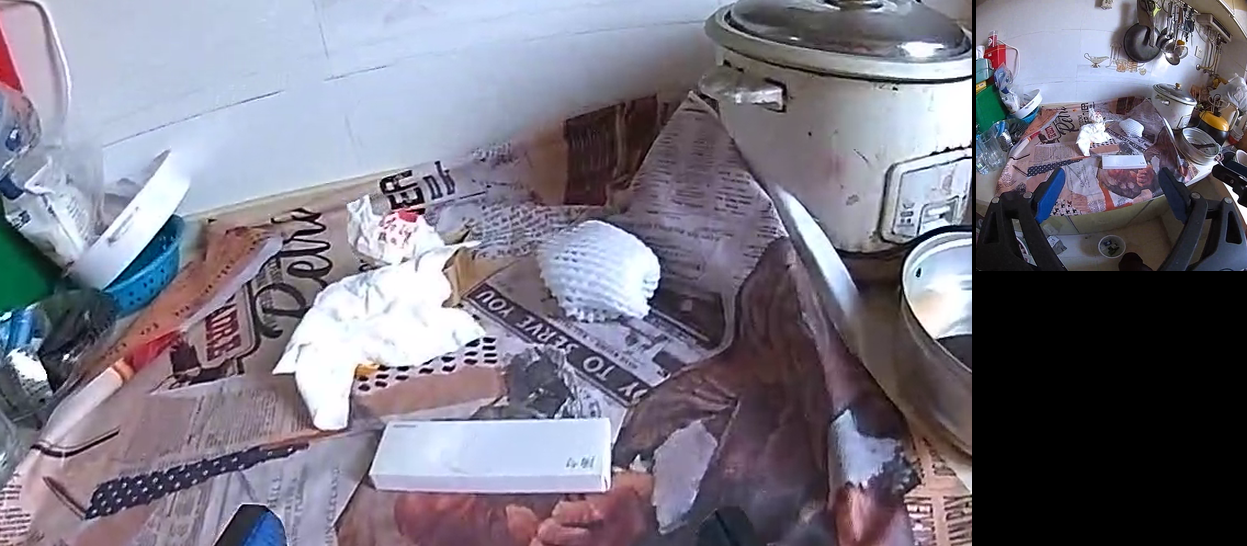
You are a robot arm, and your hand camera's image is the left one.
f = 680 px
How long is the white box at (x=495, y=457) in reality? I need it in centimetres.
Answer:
Approx. 15.7 centimetres.
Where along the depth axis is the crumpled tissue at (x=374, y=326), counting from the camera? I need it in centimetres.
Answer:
Approx. 52.9 centimetres.
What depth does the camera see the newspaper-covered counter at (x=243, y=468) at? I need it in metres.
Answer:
Approx. 0.490 metres.
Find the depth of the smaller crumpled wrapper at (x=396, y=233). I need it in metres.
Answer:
Approx. 0.540 metres.
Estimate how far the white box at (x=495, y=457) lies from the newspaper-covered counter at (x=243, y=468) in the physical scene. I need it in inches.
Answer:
Approx. 7.9 inches.
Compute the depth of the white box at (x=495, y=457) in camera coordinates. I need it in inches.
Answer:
Approx. 17.1 inches.
